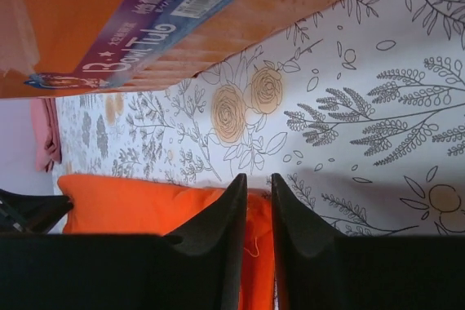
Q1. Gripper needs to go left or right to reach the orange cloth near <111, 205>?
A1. left

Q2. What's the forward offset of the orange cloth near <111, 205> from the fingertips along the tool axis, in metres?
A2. 0.122

